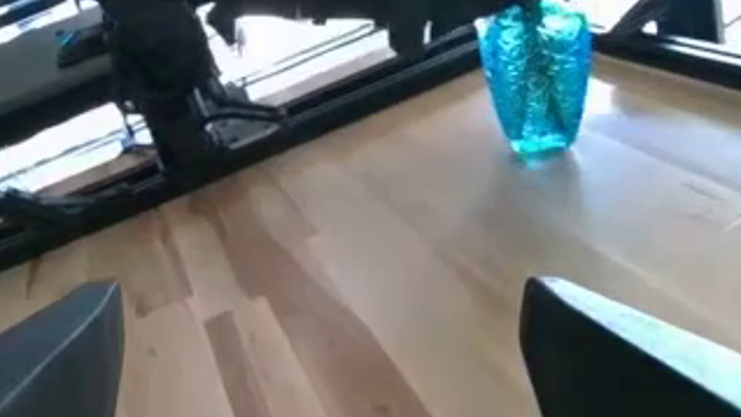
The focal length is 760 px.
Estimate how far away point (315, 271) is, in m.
0.504
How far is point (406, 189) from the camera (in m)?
0.566
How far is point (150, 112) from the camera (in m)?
0.674
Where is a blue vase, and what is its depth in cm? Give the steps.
Pixel: (534, 38)
Edges: (488, 85), (589, 51)
Apparent size = √((589 - 488)² + (85 - 51)²) = 107 px
True size ≈ 6.8 cm
Distance from the camera = focal length × true size / apparent size = 760 × 6.8 / 107 = 48.3 cm
